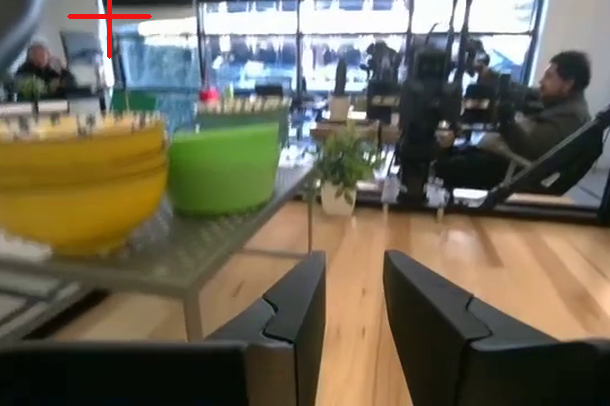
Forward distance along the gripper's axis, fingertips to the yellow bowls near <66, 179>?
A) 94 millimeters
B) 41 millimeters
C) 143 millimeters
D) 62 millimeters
A

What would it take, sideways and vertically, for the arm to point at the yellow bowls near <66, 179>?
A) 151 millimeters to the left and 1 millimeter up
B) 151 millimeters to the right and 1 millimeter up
A

